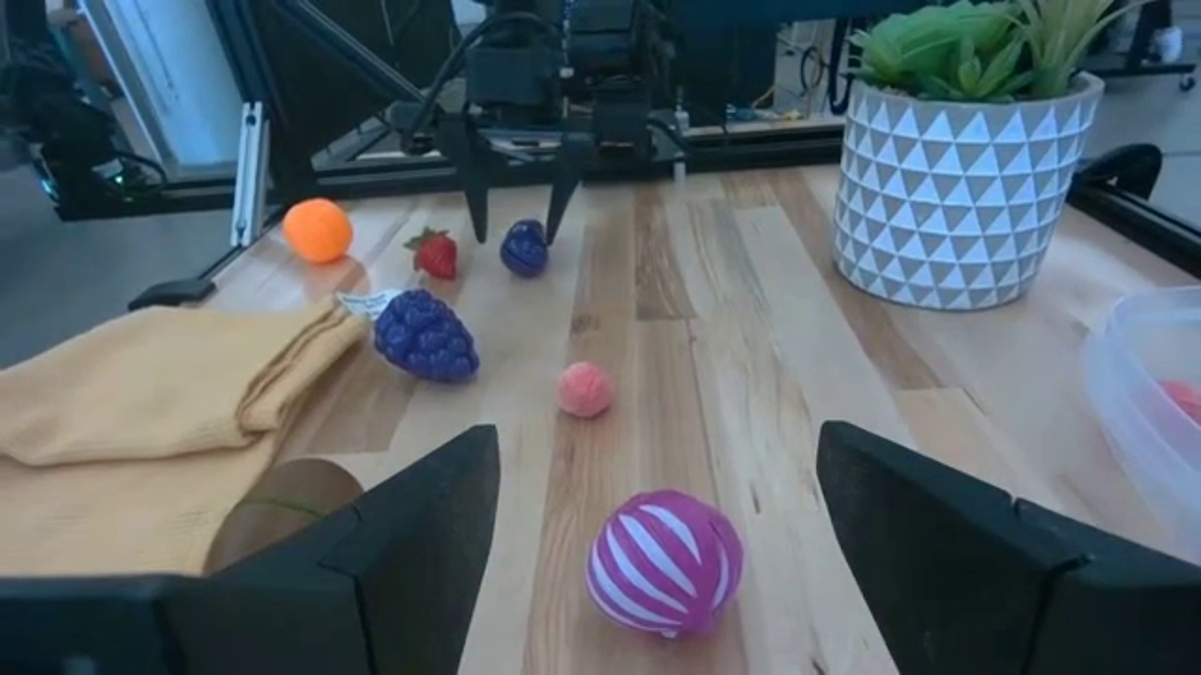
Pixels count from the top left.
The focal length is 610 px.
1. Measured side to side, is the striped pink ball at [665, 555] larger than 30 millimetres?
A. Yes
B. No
A
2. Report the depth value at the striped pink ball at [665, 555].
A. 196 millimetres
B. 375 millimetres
A
